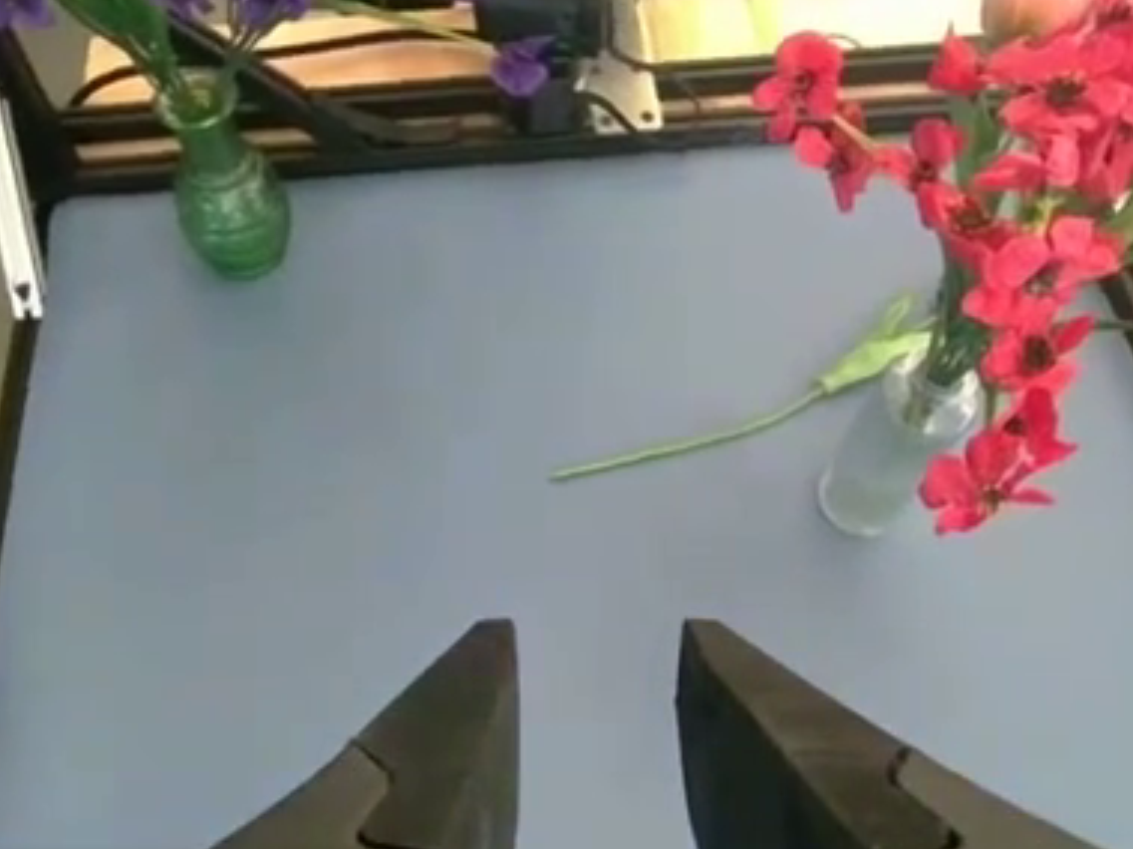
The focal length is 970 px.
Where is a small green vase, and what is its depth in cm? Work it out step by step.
Pixel: (234, 201)
Edges: (175, 196), (274, 171)
Size in pixels = √((274 − 175)² + (196 − 171)²) = 102 px
True size ≈ 6.4 cm
Distance = focal length × true size ÷ size in pixels = 970 × 6.4 ÷ 102 = 60.9 cm
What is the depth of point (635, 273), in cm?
66.2
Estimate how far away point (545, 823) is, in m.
0.502
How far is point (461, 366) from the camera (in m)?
0.632
